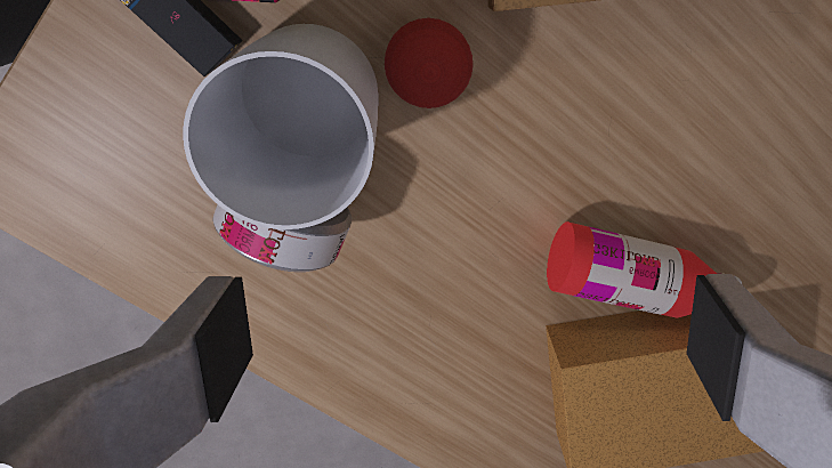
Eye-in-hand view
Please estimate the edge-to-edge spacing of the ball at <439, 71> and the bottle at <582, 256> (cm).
12.8
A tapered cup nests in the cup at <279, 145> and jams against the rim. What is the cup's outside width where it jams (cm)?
9.2
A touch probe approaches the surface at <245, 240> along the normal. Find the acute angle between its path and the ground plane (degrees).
68
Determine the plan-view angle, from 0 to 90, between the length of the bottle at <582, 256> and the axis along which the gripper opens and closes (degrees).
17
